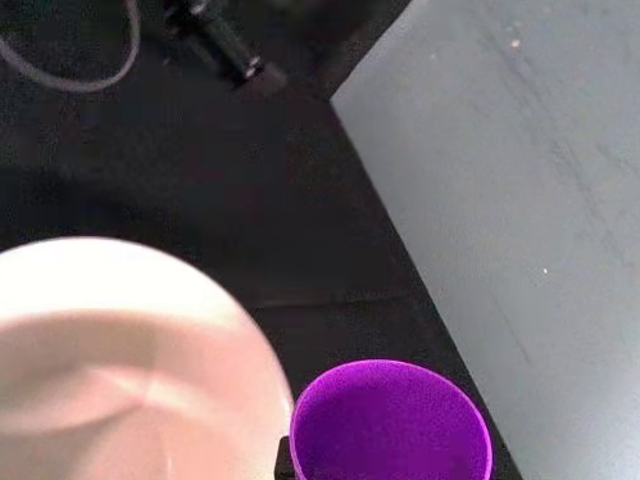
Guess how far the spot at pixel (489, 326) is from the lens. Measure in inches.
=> roughly 30.2 in
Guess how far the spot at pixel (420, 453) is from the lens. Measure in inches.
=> roughly 6.3 in
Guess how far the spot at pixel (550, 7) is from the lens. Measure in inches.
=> roughly 28.7 in
